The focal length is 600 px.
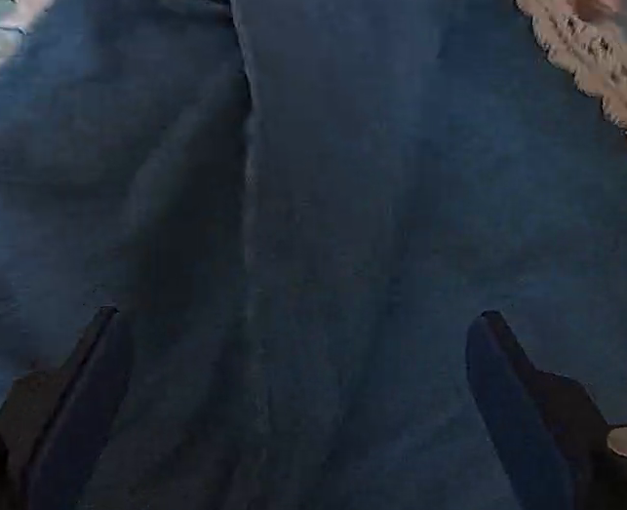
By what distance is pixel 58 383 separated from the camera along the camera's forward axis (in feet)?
0.294

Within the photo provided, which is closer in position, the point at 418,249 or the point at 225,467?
the point at 225,467

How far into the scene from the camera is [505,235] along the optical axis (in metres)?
0.199

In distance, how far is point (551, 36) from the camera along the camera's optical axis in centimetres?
26.8

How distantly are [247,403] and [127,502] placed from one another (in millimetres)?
41

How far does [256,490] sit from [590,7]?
0.165m

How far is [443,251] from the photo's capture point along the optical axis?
0.624ft

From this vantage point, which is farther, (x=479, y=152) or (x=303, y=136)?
(x=479, y=152)

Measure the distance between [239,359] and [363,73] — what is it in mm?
115

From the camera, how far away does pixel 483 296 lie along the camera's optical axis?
184mm

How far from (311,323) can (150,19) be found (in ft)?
0.419

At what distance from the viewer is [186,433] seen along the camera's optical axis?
0.478 ft

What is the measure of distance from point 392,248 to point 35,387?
123 millimetres

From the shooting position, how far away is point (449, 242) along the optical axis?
193mm

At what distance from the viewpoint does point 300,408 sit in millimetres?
156

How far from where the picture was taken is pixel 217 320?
6.41 inches

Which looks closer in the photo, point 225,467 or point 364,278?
point 225,467

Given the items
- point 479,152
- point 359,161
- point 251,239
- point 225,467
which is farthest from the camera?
point 479,152

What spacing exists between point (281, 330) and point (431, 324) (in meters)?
0.045

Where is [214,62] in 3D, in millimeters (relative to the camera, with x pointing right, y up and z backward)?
(-36, 68, -203)

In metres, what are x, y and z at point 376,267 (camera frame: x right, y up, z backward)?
(0.019, -0.004, -0.181)

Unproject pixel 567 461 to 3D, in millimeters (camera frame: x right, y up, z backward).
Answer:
(35, -30, -75)

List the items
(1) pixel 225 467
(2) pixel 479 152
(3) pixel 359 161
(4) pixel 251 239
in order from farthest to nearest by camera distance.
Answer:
(2) pixel 479 152 > (3) pixel 359 161 > (4) pixel 251 239 > (1) pixel 225 467
